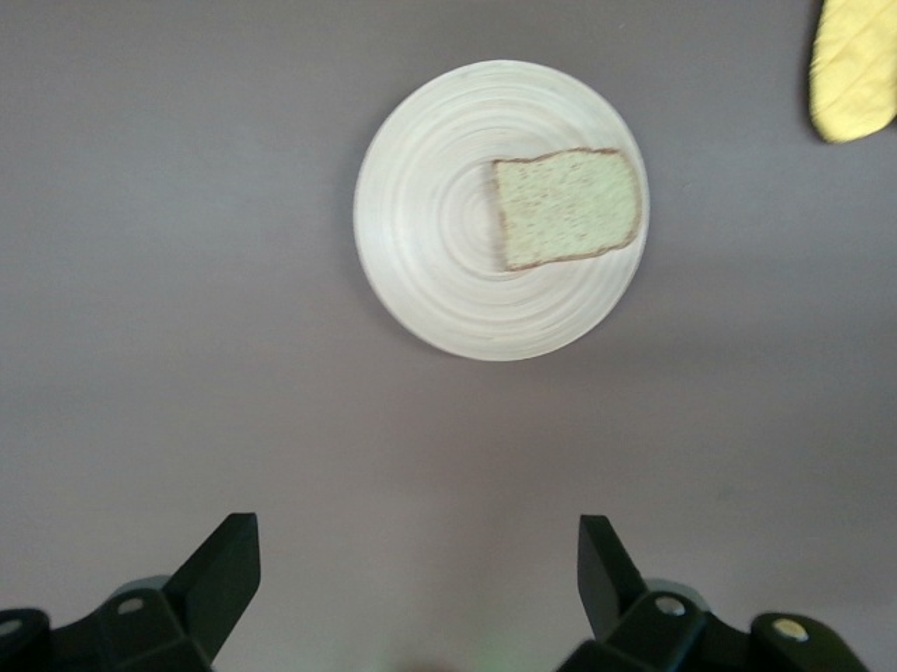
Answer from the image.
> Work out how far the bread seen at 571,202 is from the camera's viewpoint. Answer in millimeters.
556 mm
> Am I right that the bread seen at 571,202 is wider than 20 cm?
nope
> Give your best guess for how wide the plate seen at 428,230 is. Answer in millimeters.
301 mm
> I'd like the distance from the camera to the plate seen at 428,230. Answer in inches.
23.0 in
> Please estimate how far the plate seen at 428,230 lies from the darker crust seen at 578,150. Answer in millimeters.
174 mm
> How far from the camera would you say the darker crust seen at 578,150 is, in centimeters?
54.7 cm
